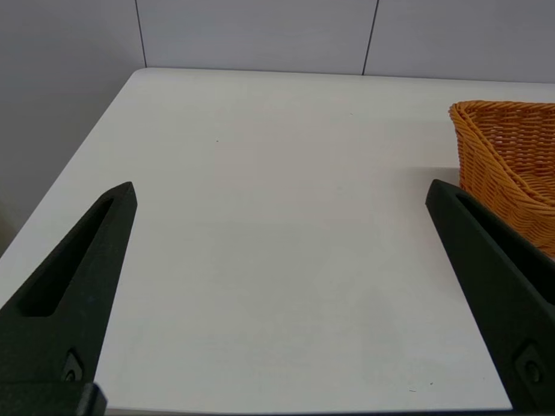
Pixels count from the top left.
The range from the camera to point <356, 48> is 27.2 inches.
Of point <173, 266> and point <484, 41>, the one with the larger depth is point <484, 41>.
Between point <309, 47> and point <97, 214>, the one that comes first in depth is point <97, 214>.
